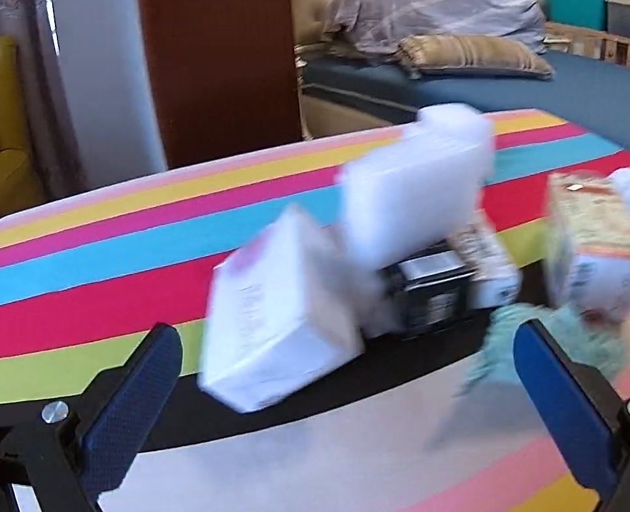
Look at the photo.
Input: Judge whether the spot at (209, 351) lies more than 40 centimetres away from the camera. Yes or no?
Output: No.
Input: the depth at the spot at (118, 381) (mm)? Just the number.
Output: 84
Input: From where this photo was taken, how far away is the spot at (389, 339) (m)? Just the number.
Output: 0.224
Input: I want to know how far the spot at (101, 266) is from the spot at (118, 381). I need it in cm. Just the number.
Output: 26.7
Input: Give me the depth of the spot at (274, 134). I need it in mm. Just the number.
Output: 770
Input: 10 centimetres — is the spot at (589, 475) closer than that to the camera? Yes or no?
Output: Yes.
